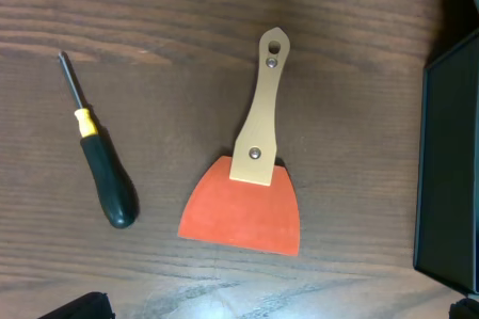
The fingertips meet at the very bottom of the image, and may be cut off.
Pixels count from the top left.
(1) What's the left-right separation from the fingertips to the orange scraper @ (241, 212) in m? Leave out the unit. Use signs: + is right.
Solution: -0.033
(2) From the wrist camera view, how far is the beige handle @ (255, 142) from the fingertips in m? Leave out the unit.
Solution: 0.199
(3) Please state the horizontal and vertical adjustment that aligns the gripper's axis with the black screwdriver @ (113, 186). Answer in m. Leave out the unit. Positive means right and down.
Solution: [-0.131, 0.040]
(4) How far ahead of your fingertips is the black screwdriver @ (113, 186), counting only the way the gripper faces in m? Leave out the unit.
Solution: 0.170
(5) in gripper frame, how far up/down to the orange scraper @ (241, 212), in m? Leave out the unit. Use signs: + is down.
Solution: 0.065
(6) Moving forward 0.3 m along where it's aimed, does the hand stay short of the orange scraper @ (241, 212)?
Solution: no
